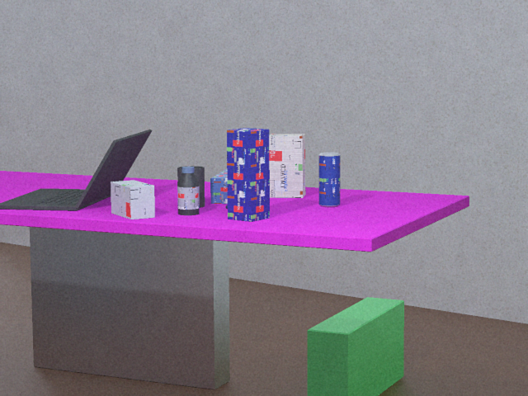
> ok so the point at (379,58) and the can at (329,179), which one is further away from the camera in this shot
The point at (379,58).
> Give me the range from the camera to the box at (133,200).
3.16 meters.
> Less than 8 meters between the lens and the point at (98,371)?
Yes.
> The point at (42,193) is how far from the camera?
3.55 meters.
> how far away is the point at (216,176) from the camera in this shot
3.44 meters.
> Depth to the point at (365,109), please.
6.49 meters.
